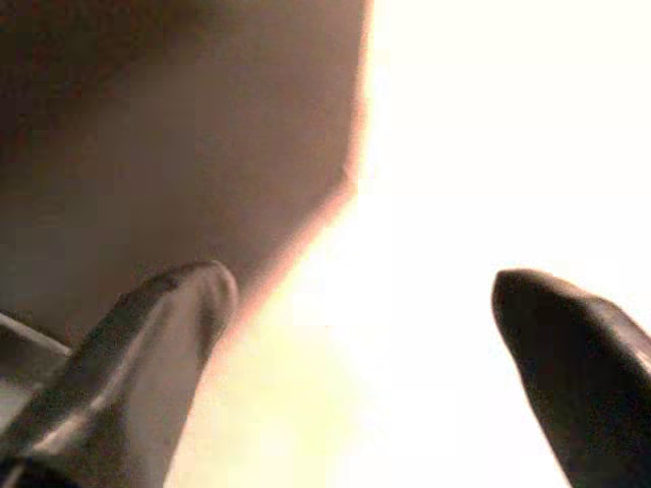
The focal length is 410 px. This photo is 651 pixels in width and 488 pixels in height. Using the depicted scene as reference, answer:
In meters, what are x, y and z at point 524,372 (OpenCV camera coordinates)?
(0.046, 0.030, 0.092)

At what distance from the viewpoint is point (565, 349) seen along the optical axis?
0.076 meters

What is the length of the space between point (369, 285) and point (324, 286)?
3.53 inches

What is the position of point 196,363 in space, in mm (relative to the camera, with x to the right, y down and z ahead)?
(-27, 26, 86)

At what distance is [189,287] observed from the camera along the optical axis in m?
0.083

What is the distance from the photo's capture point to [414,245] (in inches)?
33.65

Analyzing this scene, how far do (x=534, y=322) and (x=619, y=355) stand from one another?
0.024 metres

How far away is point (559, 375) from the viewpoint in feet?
0.256

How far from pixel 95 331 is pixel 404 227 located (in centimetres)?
83.9

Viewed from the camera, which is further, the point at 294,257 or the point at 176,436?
the point at 294,257

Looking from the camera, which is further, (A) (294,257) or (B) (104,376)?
(A) (294,257)

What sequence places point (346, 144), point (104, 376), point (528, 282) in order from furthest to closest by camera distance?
point (346, 144), point (528, 282), point (104, 376)

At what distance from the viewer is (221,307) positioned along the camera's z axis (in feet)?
0.332

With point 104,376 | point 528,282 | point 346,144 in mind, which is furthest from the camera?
point 346,144

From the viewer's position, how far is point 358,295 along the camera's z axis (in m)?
0.810

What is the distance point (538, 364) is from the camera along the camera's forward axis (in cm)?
8.6

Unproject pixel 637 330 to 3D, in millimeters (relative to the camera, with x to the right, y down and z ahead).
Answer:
(53, 15, 67)

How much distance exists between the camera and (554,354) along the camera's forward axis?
0.260 feet

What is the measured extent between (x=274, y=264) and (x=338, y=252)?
0.139 metres

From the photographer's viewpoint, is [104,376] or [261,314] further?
[261,314]

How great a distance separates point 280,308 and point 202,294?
73.5cm

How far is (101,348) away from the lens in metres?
0.062

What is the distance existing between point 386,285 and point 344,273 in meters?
0.087
